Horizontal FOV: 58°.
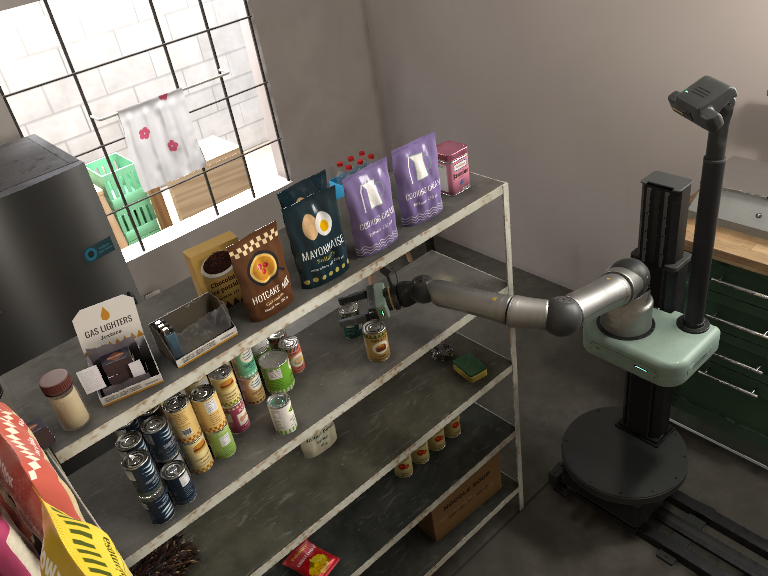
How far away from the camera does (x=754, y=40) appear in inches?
92.83

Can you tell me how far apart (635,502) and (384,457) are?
0.905 meters

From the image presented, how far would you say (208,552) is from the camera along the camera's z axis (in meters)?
1.732

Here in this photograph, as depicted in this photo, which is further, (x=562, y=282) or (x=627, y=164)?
(x=562, y=282)

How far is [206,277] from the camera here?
144.5 centimetres

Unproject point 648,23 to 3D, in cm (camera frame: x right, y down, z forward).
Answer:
(99.7, -99.7, 260.8)

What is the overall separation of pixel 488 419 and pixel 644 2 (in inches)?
64.89

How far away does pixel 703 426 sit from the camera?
265.7 centimetres

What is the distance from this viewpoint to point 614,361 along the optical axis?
6.633ft

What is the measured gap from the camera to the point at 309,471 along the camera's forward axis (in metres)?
1.903

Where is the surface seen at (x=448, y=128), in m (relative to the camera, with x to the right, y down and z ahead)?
(0.346, -0.855, 3.711)

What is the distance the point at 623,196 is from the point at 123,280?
2148 mm

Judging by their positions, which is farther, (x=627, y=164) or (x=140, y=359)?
(x=627, y=164)

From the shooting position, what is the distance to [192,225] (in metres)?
3.556

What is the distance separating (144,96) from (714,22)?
4021 mm

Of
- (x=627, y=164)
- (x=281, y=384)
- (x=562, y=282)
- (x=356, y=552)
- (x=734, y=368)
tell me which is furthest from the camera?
(x=562, y=282)

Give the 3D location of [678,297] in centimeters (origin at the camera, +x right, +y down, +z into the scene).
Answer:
(88.0, 2.8, 206.8)

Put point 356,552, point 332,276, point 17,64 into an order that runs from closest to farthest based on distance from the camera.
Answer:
point 332,276 → point 356,552 → point 17,64

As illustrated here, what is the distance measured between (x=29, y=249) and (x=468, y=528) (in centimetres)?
180.3

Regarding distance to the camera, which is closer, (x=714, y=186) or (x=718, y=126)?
(x=718, y=126)

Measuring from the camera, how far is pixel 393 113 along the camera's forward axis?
13.123ft

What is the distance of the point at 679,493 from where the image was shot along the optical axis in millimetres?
2446

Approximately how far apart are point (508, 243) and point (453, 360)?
1.463 ft
